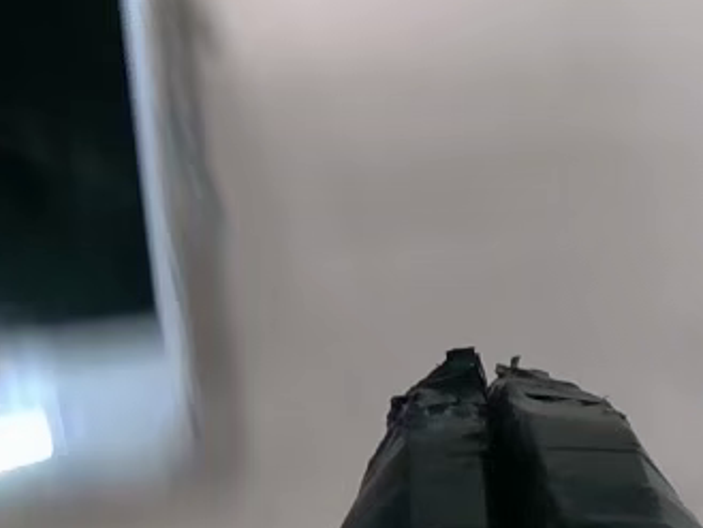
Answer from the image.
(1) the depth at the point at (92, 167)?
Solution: It's 11.9 centimetres away.
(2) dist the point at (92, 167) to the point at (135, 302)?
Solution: approx 2.0 centimetres
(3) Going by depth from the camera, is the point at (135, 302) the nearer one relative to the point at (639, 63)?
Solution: yes
